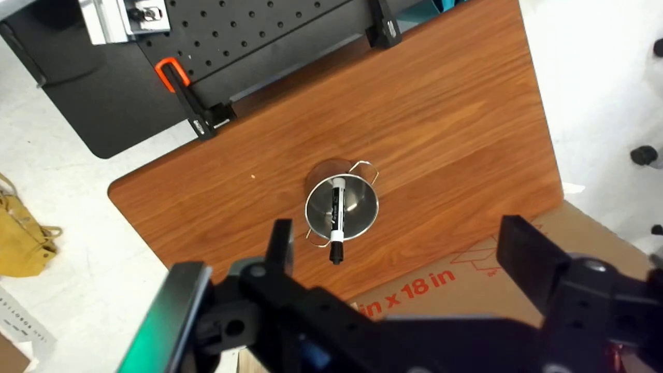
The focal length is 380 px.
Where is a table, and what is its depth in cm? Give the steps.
Pixel: (456, 114)
Edge pixels: (157, 257), (538, 88)
Size in the image = √((538 - 157)² + (257 - 88)²) = 417 px
True size ≈ 59.8 cm
Distance = focal length × true size / size in the image = 380 × 59.8 / 417 = 54.5 cm
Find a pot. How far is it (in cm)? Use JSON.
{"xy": [365, 210], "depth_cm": 52.3}
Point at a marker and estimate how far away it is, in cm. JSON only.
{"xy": [336, 219], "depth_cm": 50.2}
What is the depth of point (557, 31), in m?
1.36
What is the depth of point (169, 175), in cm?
52.1
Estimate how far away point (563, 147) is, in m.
1.54
